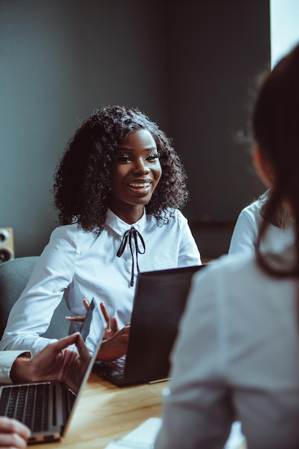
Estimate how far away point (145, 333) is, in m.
1.049
